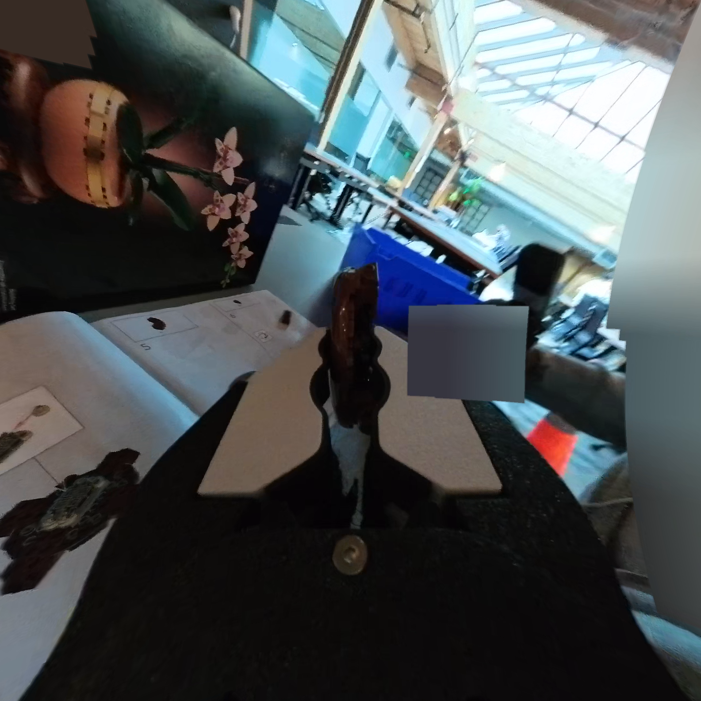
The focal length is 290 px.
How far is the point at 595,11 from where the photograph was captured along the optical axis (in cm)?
276.2

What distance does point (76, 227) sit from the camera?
177 mm

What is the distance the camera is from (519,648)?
4.0 centimetres

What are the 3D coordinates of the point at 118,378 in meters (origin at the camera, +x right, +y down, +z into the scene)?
(-0.141, 0.017, 0.179)

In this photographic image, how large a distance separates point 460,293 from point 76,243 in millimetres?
409

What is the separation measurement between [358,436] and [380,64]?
6.866 m

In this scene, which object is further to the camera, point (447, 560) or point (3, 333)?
point (3, 333)

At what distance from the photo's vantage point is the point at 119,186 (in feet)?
0.597

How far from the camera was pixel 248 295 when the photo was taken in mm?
343

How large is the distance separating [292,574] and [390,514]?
0.166 m

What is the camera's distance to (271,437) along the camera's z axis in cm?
7.6

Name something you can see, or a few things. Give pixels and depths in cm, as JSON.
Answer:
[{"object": "dark brown brick assembly", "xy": [354, 322], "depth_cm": 11.6}, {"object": "open instruction booklet", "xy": [159, 352], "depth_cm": 21.7}, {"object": "blue bin", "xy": [409, 273], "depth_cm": 40.3}]

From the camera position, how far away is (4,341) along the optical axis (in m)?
0.161

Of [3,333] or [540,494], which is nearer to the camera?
[540,494]

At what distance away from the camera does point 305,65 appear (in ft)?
13.917

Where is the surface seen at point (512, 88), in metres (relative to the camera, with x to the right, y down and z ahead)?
(2.691, -4.343, 4.876)

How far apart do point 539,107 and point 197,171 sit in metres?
6.811

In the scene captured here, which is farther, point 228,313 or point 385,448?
point 228,313
